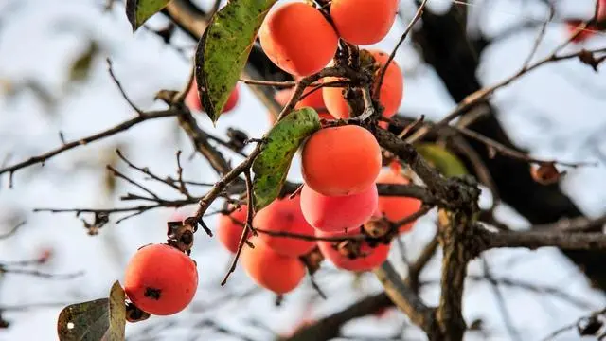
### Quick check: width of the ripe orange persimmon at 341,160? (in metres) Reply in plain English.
Roughly 0.054 m.

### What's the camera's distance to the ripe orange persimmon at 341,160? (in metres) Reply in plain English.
0.839 m or so.

